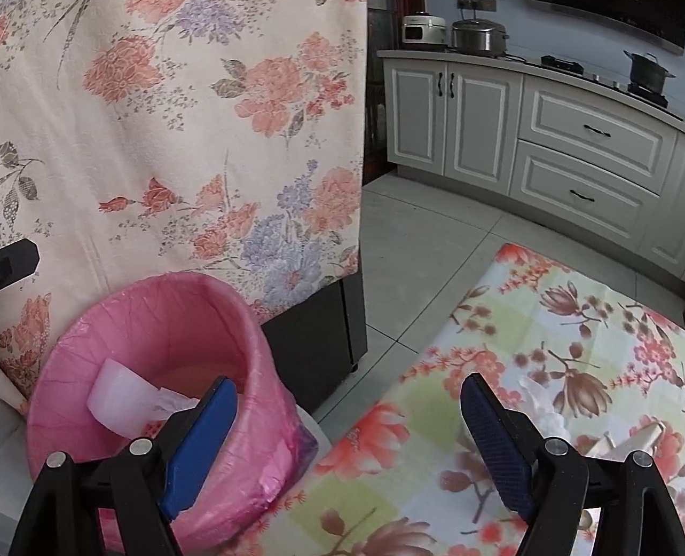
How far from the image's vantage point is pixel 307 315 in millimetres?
671

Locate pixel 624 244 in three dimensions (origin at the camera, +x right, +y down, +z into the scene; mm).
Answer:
(1310, -178, 1114)

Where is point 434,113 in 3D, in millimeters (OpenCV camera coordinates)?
(466, -854, 1503)

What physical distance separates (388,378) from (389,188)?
1.231 metres

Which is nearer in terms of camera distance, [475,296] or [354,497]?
[354,497]

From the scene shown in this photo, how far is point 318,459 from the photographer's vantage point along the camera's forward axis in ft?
0.840

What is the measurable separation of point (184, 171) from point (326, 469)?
33.3 cm

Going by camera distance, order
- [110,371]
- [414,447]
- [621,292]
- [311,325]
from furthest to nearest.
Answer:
[621,292] → [311,325] → [110,371] → [414,447]

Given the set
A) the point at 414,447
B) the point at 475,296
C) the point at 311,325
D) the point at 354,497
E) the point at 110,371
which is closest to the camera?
the point at 354,497

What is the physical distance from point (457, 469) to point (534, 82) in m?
1.513

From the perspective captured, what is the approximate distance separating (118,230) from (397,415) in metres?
0.348

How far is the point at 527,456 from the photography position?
6.5 centimetres

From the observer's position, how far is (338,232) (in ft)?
1.966

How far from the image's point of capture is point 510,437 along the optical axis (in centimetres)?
7.3

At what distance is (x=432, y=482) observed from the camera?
19.6 cm

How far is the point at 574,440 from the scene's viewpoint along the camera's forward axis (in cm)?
19.3

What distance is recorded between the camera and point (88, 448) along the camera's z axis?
0.740 feet

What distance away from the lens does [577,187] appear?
1182 mm

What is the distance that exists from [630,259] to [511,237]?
0.653m

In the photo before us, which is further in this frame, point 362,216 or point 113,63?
point 362,216

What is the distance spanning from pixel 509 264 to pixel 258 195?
34.0 centimetres

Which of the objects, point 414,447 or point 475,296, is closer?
point 414,447

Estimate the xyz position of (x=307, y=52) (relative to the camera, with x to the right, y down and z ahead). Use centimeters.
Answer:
(-5.0, -31.9, 38.4)
